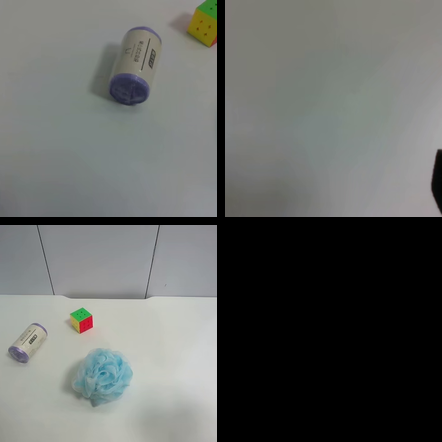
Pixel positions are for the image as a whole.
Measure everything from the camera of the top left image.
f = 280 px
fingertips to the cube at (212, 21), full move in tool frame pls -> 191 mm right, 21 mm up and 389 mm forward.
